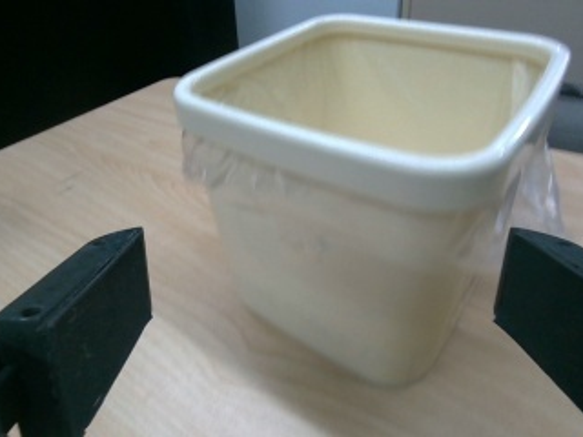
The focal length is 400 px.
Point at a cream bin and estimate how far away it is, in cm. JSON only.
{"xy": [376, 182], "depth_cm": 13.4}
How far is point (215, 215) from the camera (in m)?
0.22
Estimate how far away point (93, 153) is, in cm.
47.2
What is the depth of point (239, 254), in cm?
22.9
